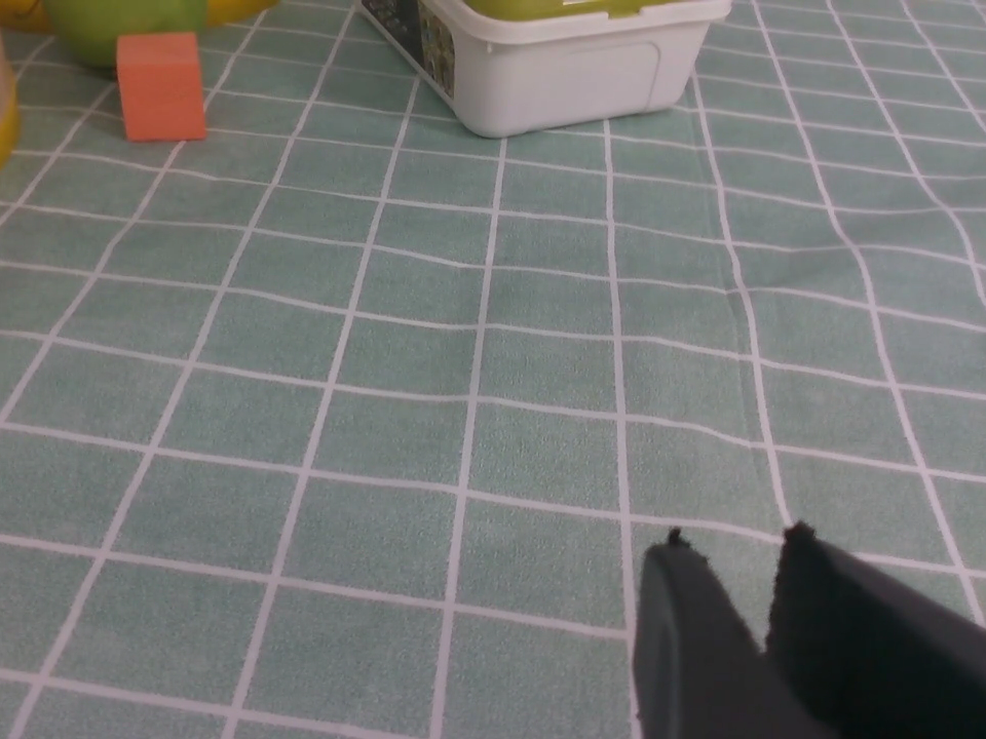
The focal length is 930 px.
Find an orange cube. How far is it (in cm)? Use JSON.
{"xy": [158, 65], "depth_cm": 40.1}
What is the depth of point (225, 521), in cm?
26.6
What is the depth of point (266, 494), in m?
0.28
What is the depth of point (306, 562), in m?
0.26
